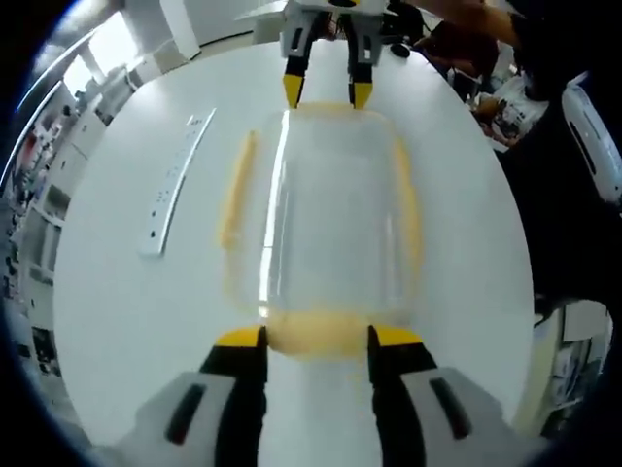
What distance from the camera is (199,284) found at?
0.208 metres

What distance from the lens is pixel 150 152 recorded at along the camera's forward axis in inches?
11.61

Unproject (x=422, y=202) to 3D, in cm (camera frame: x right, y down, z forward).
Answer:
(13.9, -3.8, 23.7)

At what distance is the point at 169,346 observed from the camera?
0.585 feet

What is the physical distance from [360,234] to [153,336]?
300 millimetres

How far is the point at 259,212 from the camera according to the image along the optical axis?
23.7 centimetres

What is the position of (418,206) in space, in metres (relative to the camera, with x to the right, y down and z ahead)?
(0.131, -0.033, 0.235)

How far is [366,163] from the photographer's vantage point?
25.8 centimetres

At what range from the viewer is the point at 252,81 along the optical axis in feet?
1.165

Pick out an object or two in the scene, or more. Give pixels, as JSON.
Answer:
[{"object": "clear lidded storage box", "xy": [330, 218]}]

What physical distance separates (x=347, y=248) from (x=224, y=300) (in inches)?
5.82

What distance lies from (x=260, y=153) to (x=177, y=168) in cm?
14.9

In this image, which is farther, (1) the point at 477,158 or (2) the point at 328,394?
(1) the point at 477,158

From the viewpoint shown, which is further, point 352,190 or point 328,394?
point 352,190

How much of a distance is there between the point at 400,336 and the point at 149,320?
292 mm

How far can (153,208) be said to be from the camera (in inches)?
9.61

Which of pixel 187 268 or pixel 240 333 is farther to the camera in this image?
pixel 187 268

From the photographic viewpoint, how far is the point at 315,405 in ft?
0.522
